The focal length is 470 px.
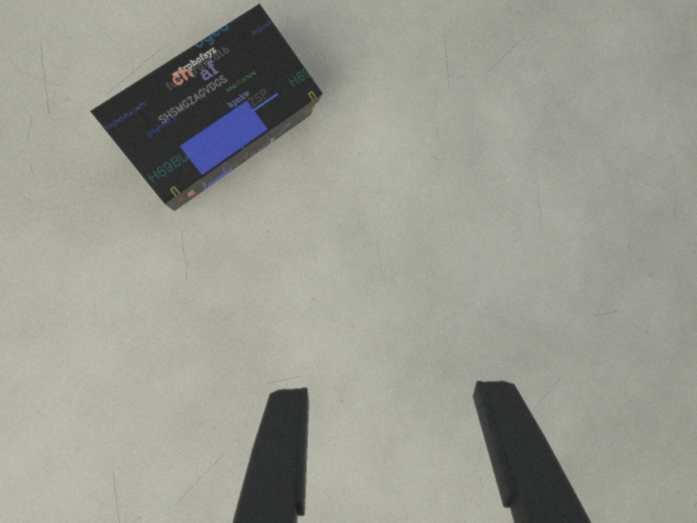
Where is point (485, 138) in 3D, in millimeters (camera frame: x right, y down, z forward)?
(60, -54, 207)

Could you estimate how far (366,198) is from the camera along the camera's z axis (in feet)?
0.637

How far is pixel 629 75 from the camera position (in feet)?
0.736

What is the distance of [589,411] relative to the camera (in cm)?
22.3

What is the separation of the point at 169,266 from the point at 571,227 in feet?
0.578

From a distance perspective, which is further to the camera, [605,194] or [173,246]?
[605,194]

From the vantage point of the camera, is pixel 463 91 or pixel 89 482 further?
pixel 463 91

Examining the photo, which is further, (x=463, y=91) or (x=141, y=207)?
(x=463, y=91)

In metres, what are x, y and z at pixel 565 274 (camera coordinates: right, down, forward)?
(0.101, 0.006, 0.218)

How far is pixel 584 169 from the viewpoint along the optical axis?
219 millimetres

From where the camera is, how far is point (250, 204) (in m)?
0.183

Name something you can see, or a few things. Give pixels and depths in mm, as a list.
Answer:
- box (210, 107): 152 mm

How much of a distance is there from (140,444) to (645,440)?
23.0 centimetres

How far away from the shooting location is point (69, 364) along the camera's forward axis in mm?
169

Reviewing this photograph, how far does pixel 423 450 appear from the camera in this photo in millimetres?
203

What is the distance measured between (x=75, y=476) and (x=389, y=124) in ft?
0.588

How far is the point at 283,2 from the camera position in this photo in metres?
0.184

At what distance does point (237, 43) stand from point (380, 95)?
2.55 inches
